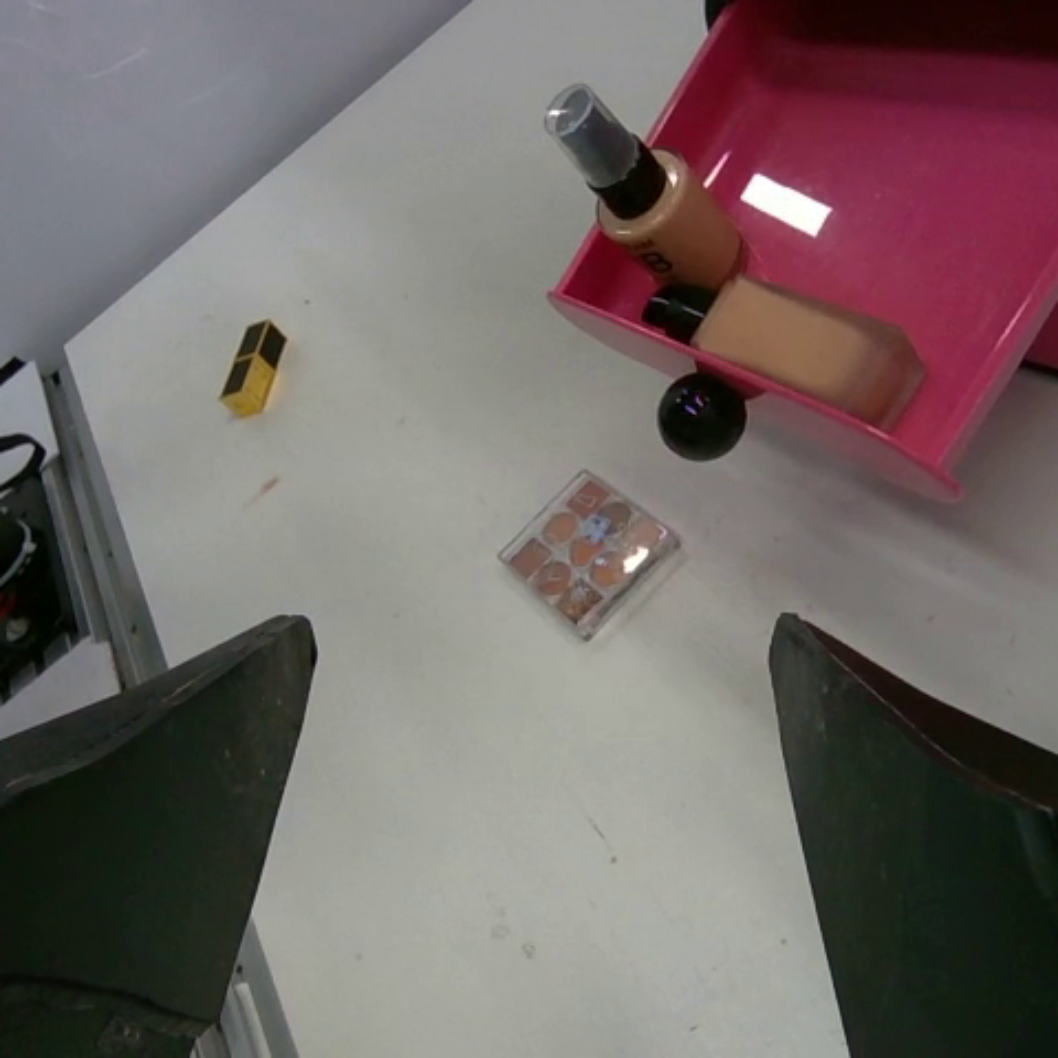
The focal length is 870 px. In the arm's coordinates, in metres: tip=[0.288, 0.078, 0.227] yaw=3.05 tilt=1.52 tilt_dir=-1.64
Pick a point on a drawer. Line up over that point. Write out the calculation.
Drawer: pixel (931, 177)
Where the gripper would land: (788, 913)
Gap right in the image ~ 0.104 m
Gap up in the image ~ 0.203 m
Image right, in the arm's axes = (cos(yaw), sin(yaw)) = (cos(3.05), sin(3.05)) = (-0.996, 0.091)
Image up, in the arm's axes = (-sin(yaw), cos(yaw)) = (-0.091, -0.996)
Move = gap right * image right + gap up * image up = 0.104 * (-0.996, 0.091) + 0.203 * (-0.091, -0.996) = (-0.122, -0.193) m
Goal = tip + move = (0.288, 0.078) + (-0.122, -0.193) = (0.166, -0.115) m
Length of the move = sqrt((-0.122)**2 + (-0.193)**2) = 0.228 m
Lined up already (within 0.02 m)? 0.228 >= 0.02, so no
